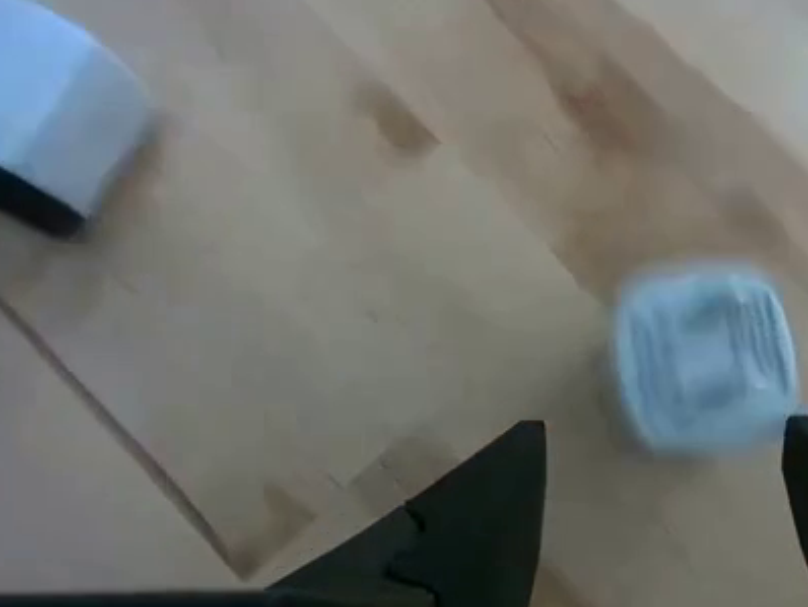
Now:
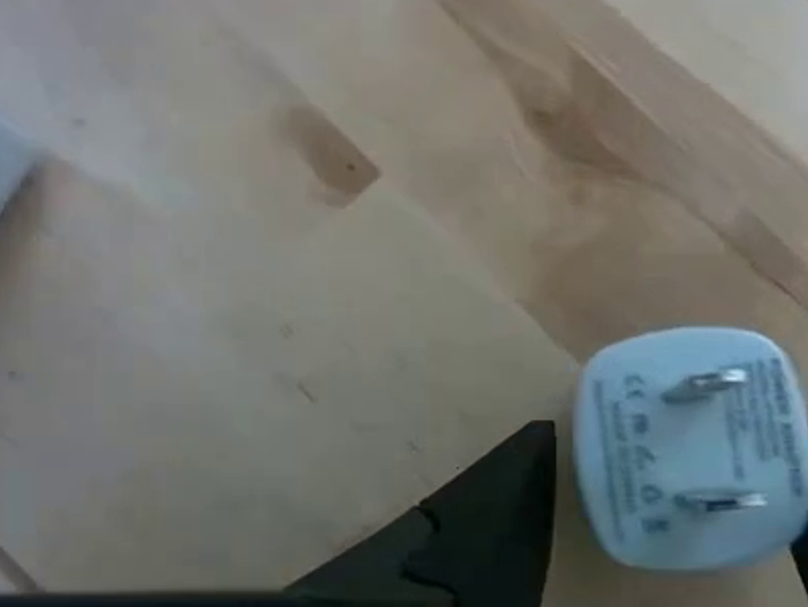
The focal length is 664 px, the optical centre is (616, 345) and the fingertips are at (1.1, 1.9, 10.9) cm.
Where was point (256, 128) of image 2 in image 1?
[335, 101]
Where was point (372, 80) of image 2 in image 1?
[433, 64]
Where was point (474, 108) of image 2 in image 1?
[515, 91]
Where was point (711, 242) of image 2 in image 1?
[709, 209]
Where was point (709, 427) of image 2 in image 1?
[717, 346]
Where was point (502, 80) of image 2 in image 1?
[541, 69]
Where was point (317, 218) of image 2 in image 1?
[385, 176]
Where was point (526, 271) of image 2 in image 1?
[558, 226]
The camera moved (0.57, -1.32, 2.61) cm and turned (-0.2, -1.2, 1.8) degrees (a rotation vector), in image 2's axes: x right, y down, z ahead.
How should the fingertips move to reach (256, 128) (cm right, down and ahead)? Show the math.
In image 1: (335, 101)
Lens distortion: small
Corrected for the turn = (335, 101) rotated by (0.2, 1.2, -1.8) degrees = (343, 109)
Disparity in x = 343 - 256 = 87 px
Pixels from centre = 343 - 616 = -273 px
Depth = (focal length * move right - pixels from centre * move ahead) / disparity = (664 * 0.57 - (-273) * 2.61) / 87 = (378.48 - (-712.53)) / 87 = 1091.01 / 87 = 12.5 cm
Right of the camera = (x - centre x) * depth / focal length = (256 - 616) * 12.5 / 664 = -6.8 cm
Down from the camera = (y - centre y) * depth / focal length = (128 - 345) * 12.5 / 664 = -4.1 cm
Offset = (right, down, depth) - fingertips = (-6.8, -4.1, 12.5) - (1.1, 1.9, 10.9) = (-7.9, -6.0, 1.6) cm
Between the fingers? no
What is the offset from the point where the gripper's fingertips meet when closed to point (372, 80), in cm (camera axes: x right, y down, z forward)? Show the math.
In image 1: (433, 64)
Lens distortion: small
Corrected for the turn = (433, 64) rotated by (0.2, 1.2, -1.8) degrees = (439, 69)
Disparity in x = 439 - 372 = 67 px
Pixels from centre = 439 - 616 = -177 px
Depth = (focal length * move right - pixels from centre * move ahead) / disparity = (664 * 0.57 - (-177) * 2.61) / 67 = (378.48 - (-461.97)) / 67 = 840.45 / 67 = 12.5 cm
Right of the camera = (x - centre x) * depth / focal length = (372 - 616) * 12.5 / 664 = -4.6 cm
Down from the camera = (y - centre y) * depth / focal length = (80 - 345) * 12.5 / 664 = -5.0 cm
Offset = (right, down, depth) - fingertips = (-4.6, -5.0, 12.5) - (1.1, 1.9, 10.9) = (-5.7, -6.9, 1.6) cm
Between the fingers? no
